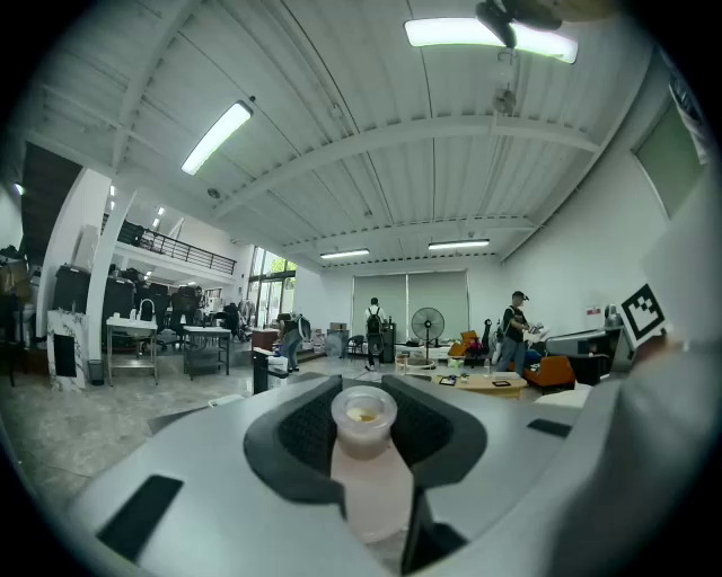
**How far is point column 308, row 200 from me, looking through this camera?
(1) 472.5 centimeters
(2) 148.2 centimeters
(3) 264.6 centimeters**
(3)

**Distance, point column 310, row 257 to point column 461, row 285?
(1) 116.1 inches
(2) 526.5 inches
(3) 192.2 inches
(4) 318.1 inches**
(3)

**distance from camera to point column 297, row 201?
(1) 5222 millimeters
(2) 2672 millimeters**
(2)

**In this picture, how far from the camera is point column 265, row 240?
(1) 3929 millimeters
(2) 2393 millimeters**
(1)

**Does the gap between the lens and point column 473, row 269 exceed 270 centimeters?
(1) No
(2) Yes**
(2)

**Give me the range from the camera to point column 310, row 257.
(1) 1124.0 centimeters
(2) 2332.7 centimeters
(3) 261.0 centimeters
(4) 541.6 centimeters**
(4)

